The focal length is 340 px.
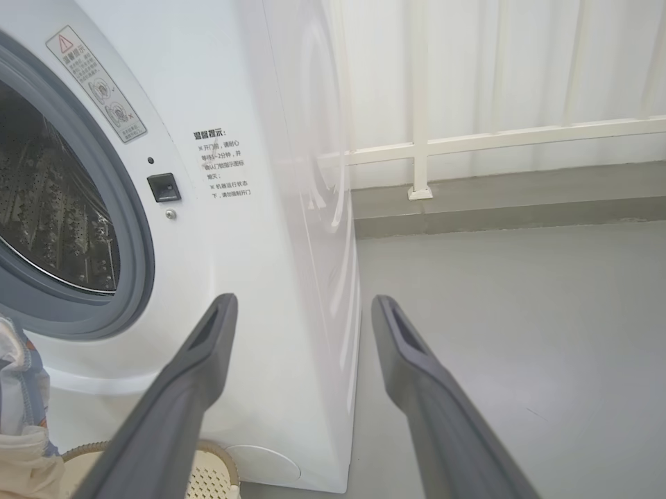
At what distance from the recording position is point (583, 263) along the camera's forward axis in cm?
83.3

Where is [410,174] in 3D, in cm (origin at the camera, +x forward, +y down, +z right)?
(107.6, -22.8, 23.3)

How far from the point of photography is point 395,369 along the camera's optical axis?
0.269 ft

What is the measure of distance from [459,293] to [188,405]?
2.625ft

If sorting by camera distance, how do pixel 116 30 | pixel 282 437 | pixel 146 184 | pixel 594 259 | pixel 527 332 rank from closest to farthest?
pixel 116 30, pixel 146 184, pixel 282 437, pixel 527 332, pixel 594 259

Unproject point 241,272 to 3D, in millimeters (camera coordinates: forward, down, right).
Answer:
(258, 18, -72)

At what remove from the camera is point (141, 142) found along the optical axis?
228mm

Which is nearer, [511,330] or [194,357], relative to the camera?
[194,357]

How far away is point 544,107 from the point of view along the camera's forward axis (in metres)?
0.946

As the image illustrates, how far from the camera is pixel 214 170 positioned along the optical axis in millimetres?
216

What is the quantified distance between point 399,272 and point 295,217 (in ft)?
2.197

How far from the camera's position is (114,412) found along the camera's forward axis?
15.55 inches

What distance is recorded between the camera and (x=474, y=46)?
0.882 m

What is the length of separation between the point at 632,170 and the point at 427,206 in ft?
1.957

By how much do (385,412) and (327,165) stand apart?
40.5 cm

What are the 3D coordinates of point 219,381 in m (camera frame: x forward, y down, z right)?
(0.078, 0.032, -0.027)

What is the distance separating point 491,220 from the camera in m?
0.980

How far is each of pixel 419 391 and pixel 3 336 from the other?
30.5 centimetres

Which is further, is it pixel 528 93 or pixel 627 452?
pixel 528 93

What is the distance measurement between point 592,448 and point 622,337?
0.828 feet

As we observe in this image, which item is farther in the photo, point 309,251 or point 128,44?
point 309,251

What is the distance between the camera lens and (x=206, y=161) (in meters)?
0.214

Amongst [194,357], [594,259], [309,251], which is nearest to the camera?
[194,357]
